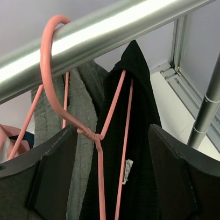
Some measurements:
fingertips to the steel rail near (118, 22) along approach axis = 1.4 cm
